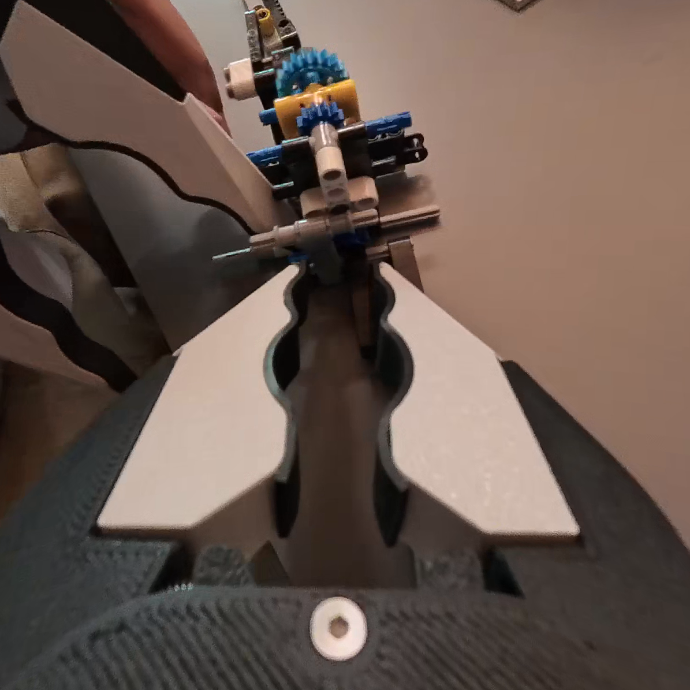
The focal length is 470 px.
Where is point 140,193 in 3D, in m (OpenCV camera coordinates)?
(-0.090, -0.068, 0.198)

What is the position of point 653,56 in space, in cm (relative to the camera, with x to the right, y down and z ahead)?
(12.4, -11.7, 17.9)

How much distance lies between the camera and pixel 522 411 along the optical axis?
0.274 ft

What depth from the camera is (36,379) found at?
0.712 feet

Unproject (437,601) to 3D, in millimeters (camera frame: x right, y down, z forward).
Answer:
(10, 28, 55)

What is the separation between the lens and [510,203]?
0.559 feet

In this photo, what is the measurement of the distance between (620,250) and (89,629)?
174mm

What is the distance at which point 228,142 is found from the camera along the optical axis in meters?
0.13

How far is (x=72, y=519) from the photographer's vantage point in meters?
0.07

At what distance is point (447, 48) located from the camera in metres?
0.20

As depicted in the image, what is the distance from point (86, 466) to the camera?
0.240 ft

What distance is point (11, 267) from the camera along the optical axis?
0.484 feet

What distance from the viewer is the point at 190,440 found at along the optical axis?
77mm

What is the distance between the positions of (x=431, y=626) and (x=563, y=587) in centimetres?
1.9
